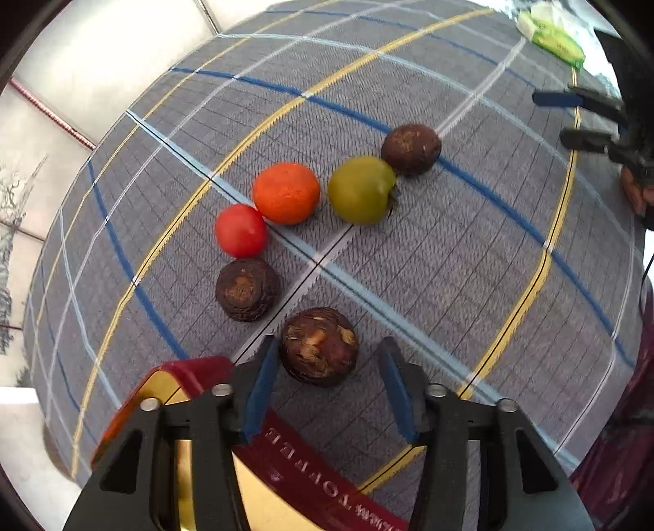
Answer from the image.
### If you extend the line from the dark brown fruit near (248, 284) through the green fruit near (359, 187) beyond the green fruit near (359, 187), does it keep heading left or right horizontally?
Right

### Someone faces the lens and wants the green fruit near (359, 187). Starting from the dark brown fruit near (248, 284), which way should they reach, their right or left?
Left

